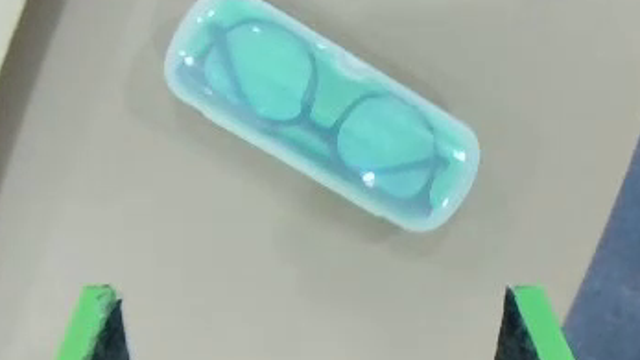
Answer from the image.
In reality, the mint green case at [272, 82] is 5.9cm wide.
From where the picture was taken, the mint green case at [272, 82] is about 31.2cm away.
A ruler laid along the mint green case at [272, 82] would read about 16.1cm.
